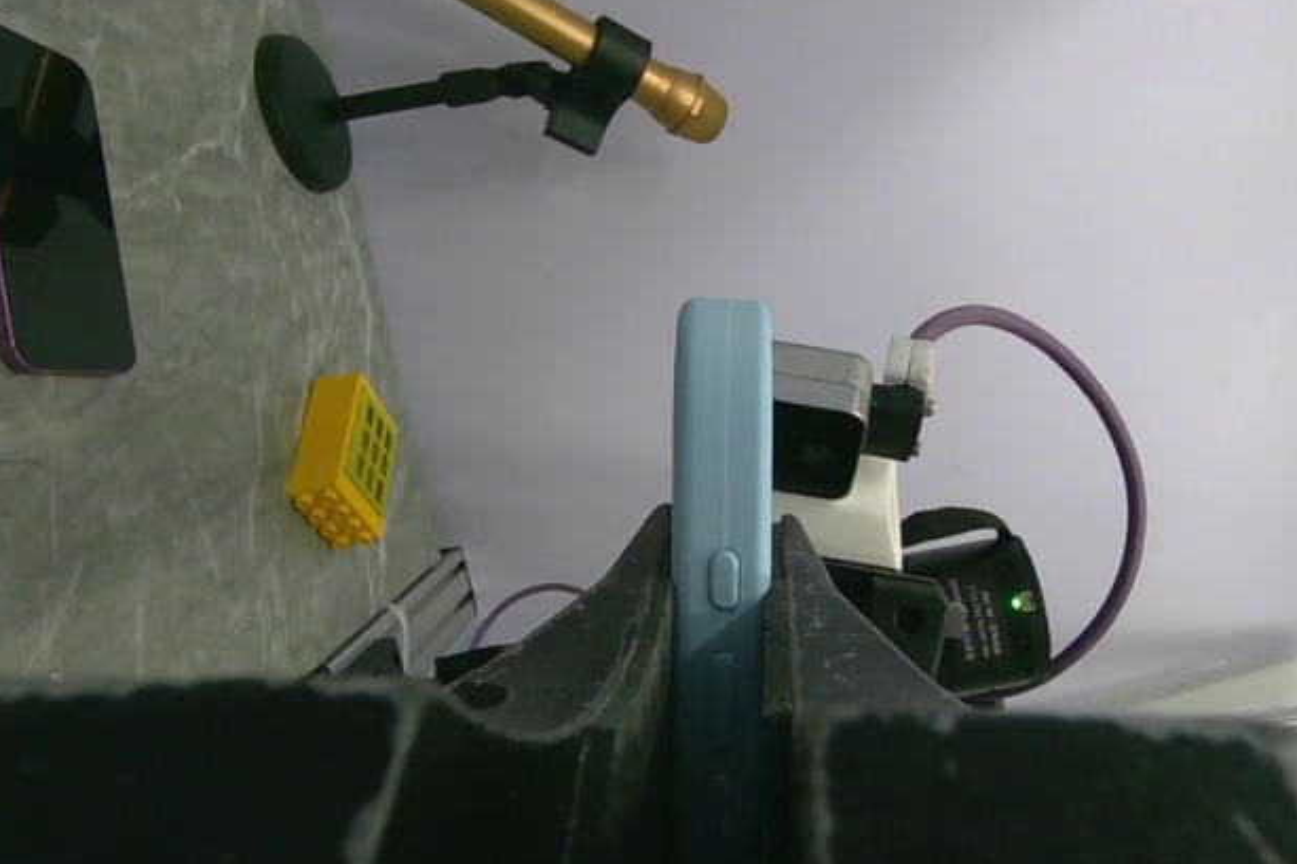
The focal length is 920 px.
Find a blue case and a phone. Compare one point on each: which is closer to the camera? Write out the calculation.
Blue case: pixel (721, 328), depth ≈ 11.4 cm
Phone: pixel (20, 87), depth ≈ 38.1 cm
Compare the depths: 11.4 < 38.1
Closer: blue case
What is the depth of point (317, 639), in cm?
56.2
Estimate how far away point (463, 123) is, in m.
0.769
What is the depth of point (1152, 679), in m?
0.963
